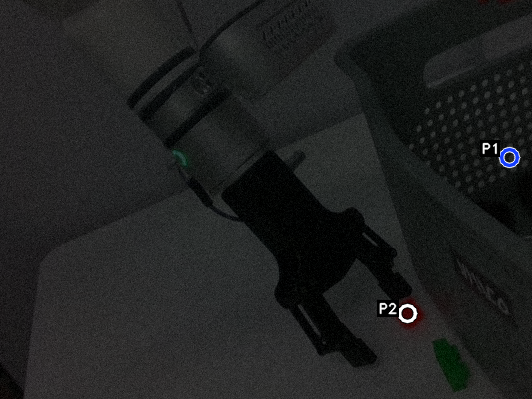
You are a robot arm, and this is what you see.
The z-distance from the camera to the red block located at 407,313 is 44.7 centimeters.
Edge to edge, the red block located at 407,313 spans 1.8 centimeters.
